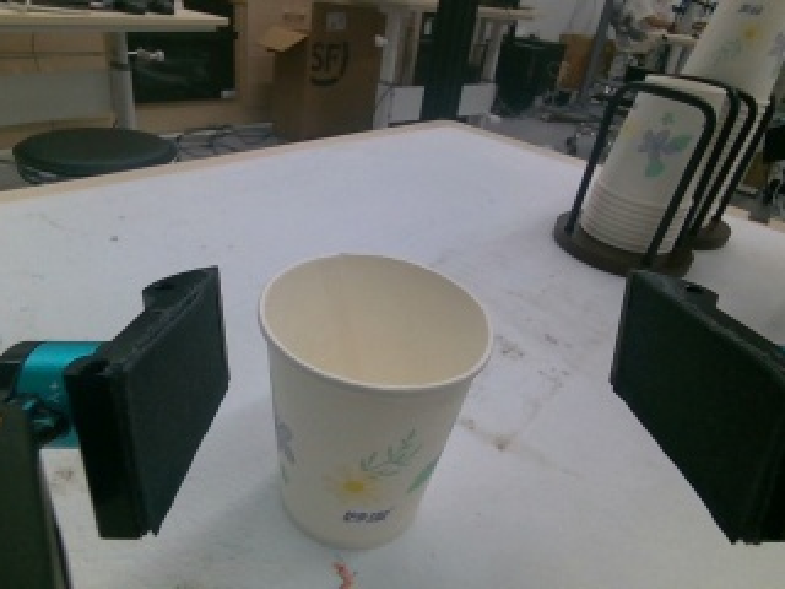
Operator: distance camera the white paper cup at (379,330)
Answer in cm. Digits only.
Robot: 19.8
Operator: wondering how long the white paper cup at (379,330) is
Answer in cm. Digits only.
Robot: 9.7
